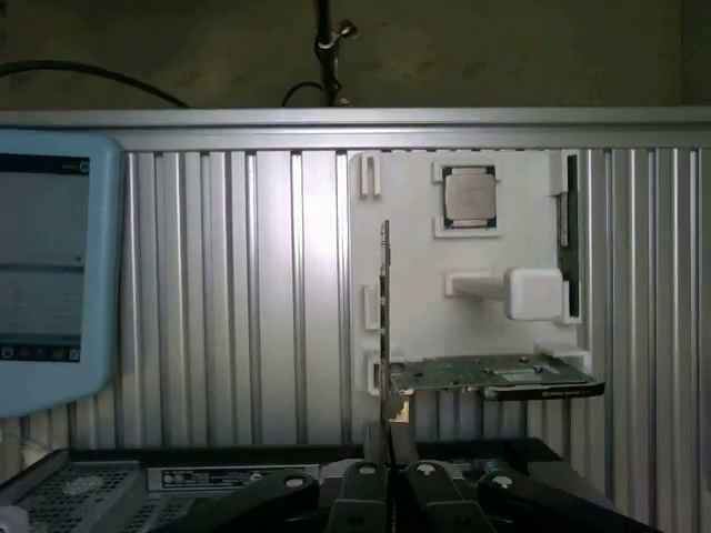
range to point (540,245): 14.7 in.
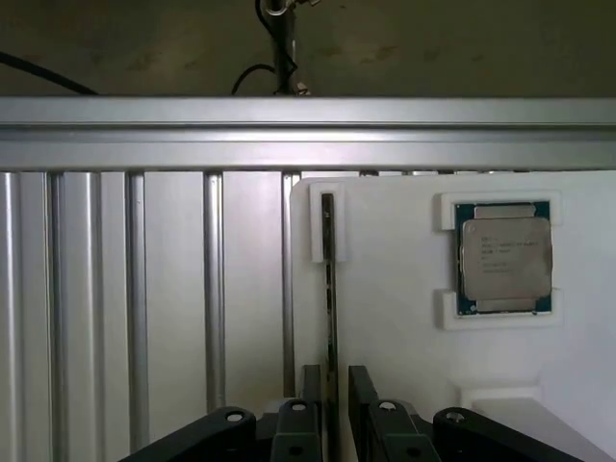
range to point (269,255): 7.6 in.
